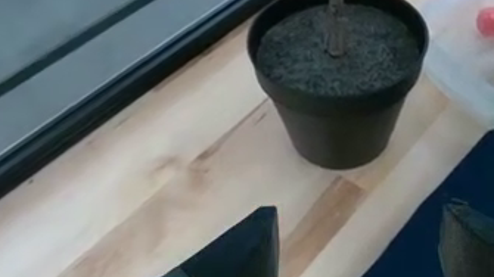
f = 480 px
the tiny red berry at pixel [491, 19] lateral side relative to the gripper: right
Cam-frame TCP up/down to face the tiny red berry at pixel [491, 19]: up
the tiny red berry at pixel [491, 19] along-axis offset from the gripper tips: 0.355 m
